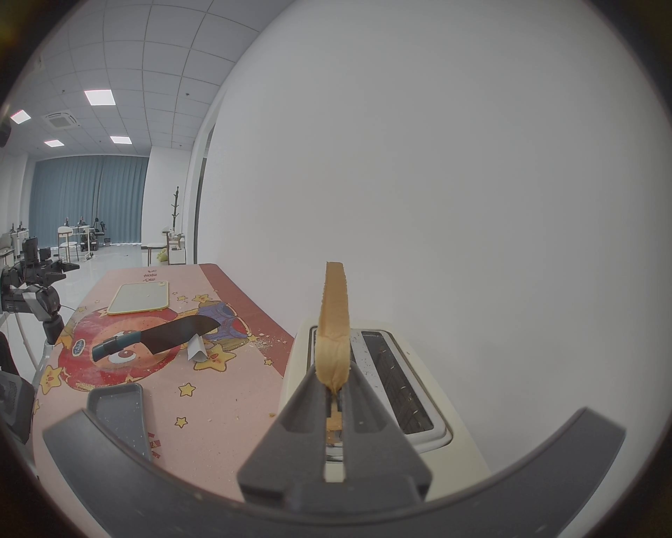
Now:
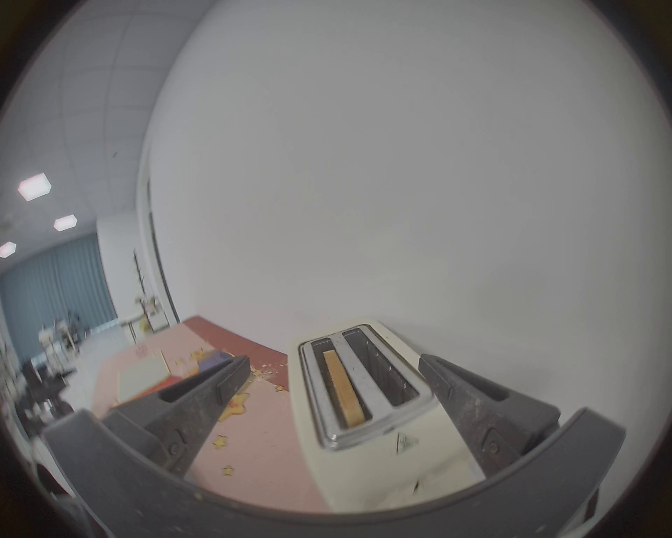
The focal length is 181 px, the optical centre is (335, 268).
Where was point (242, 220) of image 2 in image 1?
[295, 186]
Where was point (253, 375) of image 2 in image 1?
[247, 339]
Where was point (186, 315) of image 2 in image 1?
[204, 260]
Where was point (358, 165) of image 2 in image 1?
[438, 168]
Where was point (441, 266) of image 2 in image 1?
[489, 299]
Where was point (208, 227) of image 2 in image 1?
[258, 183]
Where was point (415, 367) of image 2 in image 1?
[432, 395]
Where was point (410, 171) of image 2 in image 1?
[489, 191]
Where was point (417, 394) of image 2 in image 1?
[430, 425]
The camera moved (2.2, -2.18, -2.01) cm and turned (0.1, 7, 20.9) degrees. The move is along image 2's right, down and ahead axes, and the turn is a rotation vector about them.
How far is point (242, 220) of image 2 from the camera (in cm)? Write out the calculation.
In image 1: (295, 186)
Lens distortion: too large to triangulate
Estimated depth ≈ 40.0 cm
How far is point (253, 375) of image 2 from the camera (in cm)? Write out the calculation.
In image 1: (247, 339)
Lens distortion: too large to triangulate
Estimated depth ≈ 37.4 cm
